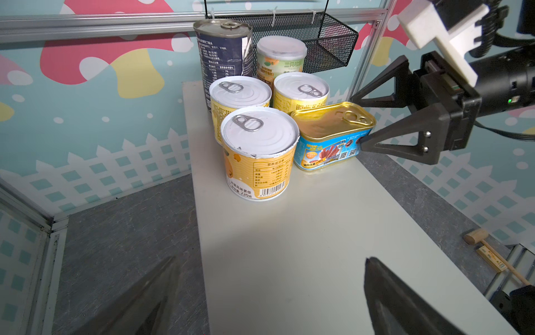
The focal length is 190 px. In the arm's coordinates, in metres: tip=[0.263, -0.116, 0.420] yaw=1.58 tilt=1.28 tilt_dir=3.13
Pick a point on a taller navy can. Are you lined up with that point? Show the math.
Taller navy can: pixel (223, 55)
Going straight down, the gripper lands at: (264, 303)
Offset right in the picture ≈ -0.058 m
Offset up in the picture ≈ 0.220 m
Picture right, in the arm's axes = (cos(yaw), sin(yaw)) = (cos(1.58), sin(1.58)) = (-0.009, 1.000)
Picture up, in the arm's axes = (-sin(yaw), cos(yaw)) = (-1.000, -0.009)
Move = offset right × picture right + offset up × picture up = -0.058 × (-0.009, 1.000) + 0.220 × (-1.000, -0.009) = (-0.219, -0.060) m
Goal = tip + move = (0.263, -0.116) + (-0.219, -0.060) = (0.044, -0.176) m
Length of the move = √((-0.219)² + (-0.060)²) = 0.227 m
Lined up (within 0.02 m)? 0.227 ≥ 0.02, so no
